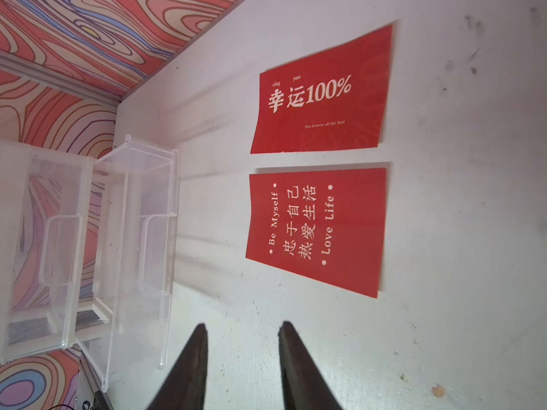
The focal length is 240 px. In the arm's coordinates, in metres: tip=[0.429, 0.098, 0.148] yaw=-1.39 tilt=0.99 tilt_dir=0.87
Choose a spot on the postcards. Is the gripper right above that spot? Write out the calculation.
Postcards: at (319, 222)
Going straight down, the gripper lands at: (246, 336)
Offset right in the image: about -0.037 m, ignoring height (the point only appears right of the landing spot because of the viewpoint)
Offset up in the image: about 0.061 m
Image right, in the arm's axes = (cos(yaw), sin(yaw)) = (cos(-1.39), sin(-1.39)) = (0.180, -0.984)
Image up, in the arm's axes = (-sin(yaw), cos(yaw)) = (0.984, 0.180)
Move = offset right * image right + offset up * image up = -0.037 * (0.180, -0.984) + 0.061 * (0.984, 0.180) = (0.053, 0.047) m
New position = tip + move = (0.429, 0.098) + (0.053, 0.047) = (0.482, 0.145) m
Distance to move = sqrt(0.053^2 + 0.047^2) = 0.071 m
Lined up (within 0.02 m)? 0.071 >= 0.02, so no
